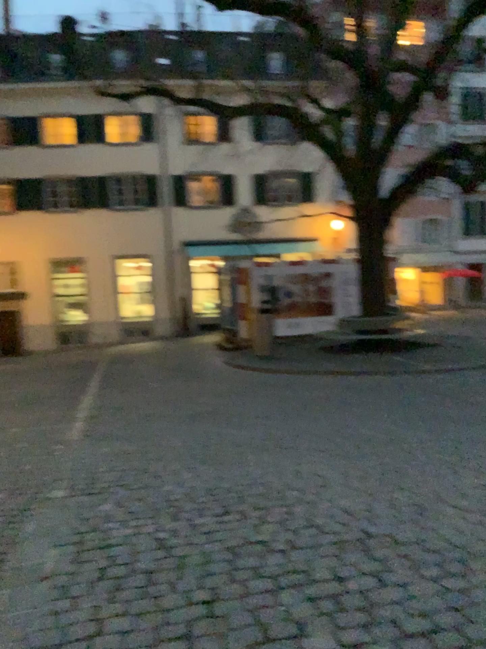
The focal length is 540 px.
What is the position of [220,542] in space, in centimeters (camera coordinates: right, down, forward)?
(-12, 127, 306)

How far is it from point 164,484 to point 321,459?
132cm

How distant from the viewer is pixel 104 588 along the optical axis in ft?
8.70

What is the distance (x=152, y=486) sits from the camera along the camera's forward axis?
405 centimetres

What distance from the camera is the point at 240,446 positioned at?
4.97m

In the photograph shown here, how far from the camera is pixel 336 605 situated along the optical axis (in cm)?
238

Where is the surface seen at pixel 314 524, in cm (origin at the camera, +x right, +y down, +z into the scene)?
(43, 124, 324)

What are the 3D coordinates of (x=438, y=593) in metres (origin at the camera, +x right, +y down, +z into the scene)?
(0.89, 1.25, 2.45)

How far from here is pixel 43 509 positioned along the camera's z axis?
12.2 feet

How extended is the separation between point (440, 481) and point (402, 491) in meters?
0.36

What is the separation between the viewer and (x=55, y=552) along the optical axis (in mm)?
3057

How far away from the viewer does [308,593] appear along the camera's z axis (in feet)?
8.18

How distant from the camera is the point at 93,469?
453cm

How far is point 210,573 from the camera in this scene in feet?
8.96
